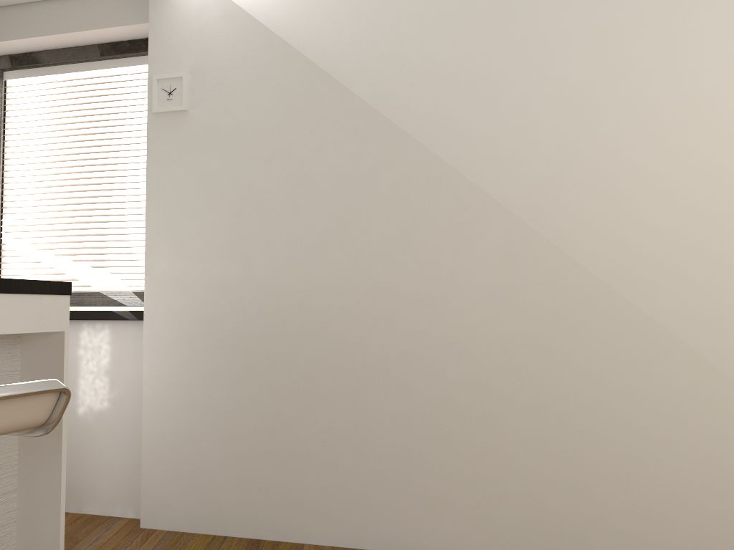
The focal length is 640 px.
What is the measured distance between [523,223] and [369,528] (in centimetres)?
144

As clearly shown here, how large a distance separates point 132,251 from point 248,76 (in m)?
1.16

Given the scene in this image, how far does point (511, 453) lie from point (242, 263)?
1.43 metres

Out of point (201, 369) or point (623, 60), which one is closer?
point (623, 60)

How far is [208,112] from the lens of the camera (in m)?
3.00

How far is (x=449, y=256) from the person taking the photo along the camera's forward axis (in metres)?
2.68

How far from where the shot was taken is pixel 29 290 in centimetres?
232

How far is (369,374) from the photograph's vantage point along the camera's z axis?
2.74 m

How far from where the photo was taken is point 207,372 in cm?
293

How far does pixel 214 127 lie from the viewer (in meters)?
2.98

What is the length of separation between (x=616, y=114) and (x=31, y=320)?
238cm

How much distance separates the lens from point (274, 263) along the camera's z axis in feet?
9.43

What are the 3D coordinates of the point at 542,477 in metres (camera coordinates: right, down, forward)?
(0.70, 0.81, 2.54)

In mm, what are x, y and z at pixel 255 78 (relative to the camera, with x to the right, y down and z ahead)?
(-516, -911, 2944)

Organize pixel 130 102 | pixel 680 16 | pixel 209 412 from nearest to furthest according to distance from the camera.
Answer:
1. pixel 680 16
2. pixel 209 412
3. pixel 130 102

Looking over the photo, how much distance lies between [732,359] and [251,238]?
2036 millimetres

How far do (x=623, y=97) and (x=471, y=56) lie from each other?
0.64 meters

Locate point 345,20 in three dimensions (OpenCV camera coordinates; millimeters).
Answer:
(-98, -1142, 2848)

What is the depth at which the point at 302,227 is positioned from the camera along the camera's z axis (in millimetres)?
2850

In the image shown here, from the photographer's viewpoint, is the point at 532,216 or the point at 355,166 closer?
the point at 532,216

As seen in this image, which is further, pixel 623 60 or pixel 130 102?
pixel 130 102

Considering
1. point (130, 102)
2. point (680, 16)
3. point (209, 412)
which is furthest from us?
point (130, 102)

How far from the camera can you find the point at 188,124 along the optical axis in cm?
302
